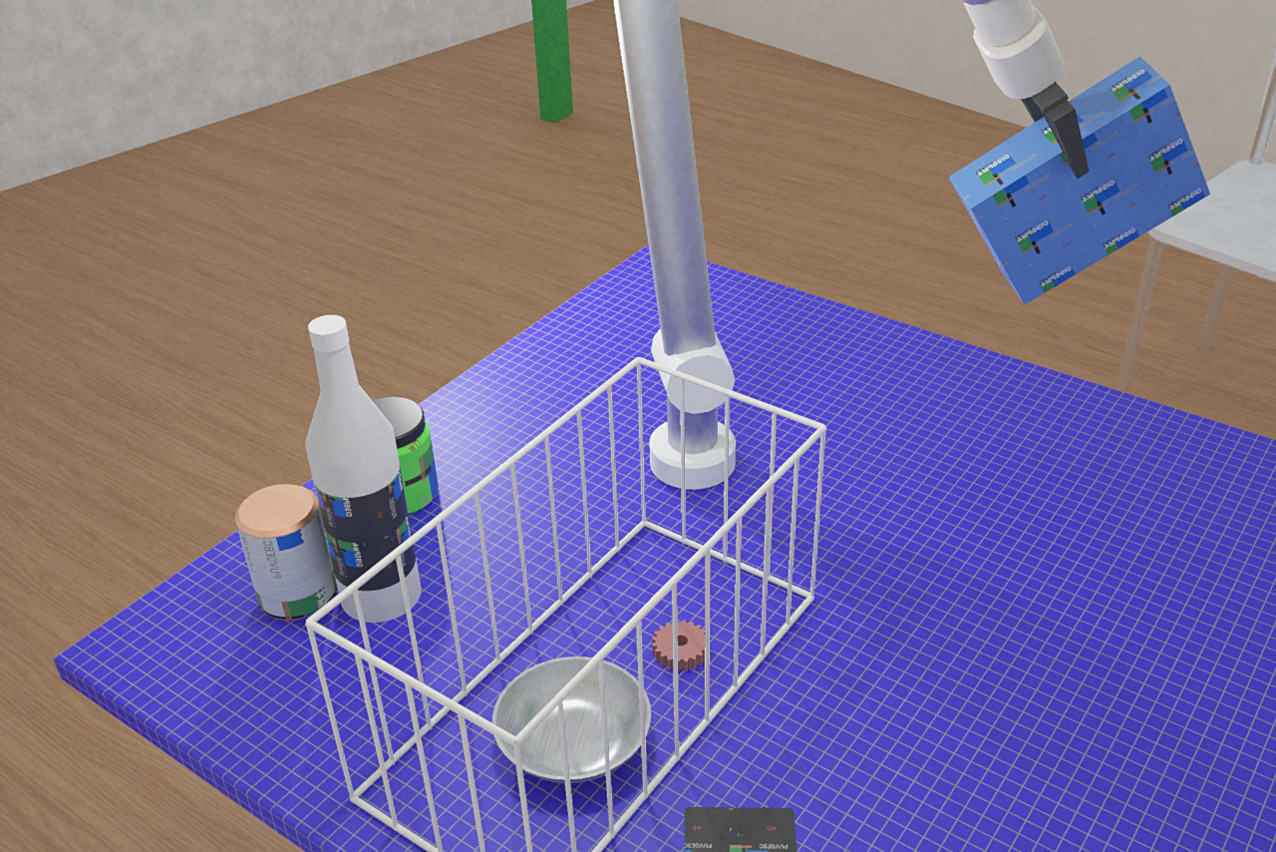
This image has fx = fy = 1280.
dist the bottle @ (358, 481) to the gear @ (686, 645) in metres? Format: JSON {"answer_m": 0.32}
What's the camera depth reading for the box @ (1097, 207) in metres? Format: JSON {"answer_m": 1.26}
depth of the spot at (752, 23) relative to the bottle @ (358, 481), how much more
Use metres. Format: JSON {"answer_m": 3.50}
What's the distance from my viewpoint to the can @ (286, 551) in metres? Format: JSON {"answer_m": 1.15}
